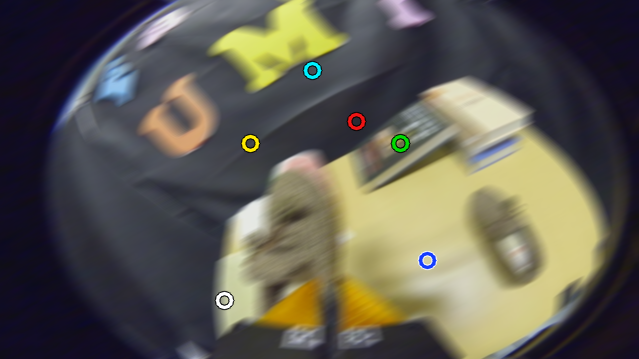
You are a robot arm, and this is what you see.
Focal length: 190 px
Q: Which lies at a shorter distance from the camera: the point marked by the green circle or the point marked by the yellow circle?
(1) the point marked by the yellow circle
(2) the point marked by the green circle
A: 2
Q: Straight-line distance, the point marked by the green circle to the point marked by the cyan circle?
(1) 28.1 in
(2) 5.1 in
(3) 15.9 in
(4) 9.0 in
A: 3
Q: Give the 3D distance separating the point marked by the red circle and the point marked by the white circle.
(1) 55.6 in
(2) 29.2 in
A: 2
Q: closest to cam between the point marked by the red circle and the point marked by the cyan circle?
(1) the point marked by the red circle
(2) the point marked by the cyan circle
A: 2
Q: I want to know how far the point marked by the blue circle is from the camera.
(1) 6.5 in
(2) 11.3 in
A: 2
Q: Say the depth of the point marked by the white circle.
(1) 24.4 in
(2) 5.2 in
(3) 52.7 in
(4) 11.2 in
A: 4
